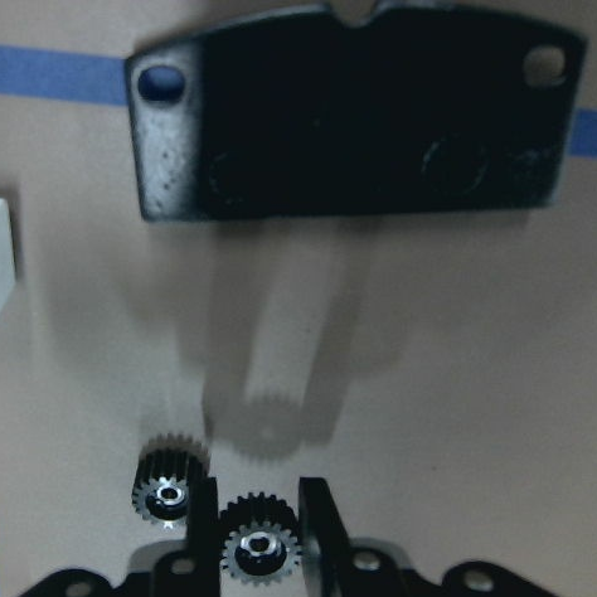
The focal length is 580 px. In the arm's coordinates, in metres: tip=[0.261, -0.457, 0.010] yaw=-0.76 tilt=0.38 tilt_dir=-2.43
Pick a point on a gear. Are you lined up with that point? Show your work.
Gear: pixel (256, 552)
Where the gripper would land: (257, 513)
Offset right in the image ~ -0.001 m
Offset up in the image ~ 0.001 m
Image right, in the arm's axes = (cos(yaw), sin(yaw)) = (cos(-0.76), sin(-0.76)) = (0.725, -0.689)
Image up, in the arm's axes = (-sin(yaw), cos(yaw)) = (0.689, 0.725)
Move = offset right * image right + offset up * image up = -0.001 * (0.725, -0.689) + 0.001 * (0.689, 0.725) = (0.000, 0.001) m
Target = tip + move = (0.261, -0.457) + (0.000, 0.001) = (0.261, -0.456) m
Length of the move = sqrt(0.000**2 + 0.001**2) = 0.001 m
Lined up (within 0.02 m)? 0.001 < 0.02, so yes
